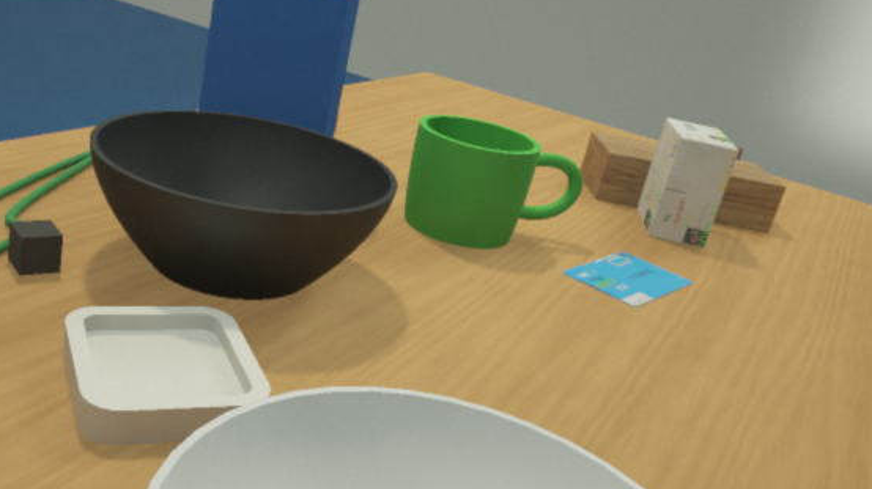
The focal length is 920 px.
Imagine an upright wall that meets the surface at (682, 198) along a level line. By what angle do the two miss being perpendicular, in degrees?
90
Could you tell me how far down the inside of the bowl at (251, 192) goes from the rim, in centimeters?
5.5
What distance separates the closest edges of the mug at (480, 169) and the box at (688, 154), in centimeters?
8.6
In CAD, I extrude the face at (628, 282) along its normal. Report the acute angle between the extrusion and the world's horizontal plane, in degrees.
90
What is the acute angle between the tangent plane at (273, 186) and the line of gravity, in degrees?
33
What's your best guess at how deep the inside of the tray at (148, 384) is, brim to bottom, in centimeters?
0.8
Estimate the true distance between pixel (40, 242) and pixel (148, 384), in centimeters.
12.1
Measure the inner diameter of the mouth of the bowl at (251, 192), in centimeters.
15.6
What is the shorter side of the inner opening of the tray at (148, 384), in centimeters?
6.0
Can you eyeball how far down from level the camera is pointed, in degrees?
20
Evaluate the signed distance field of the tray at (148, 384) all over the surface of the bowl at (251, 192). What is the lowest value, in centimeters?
2.5
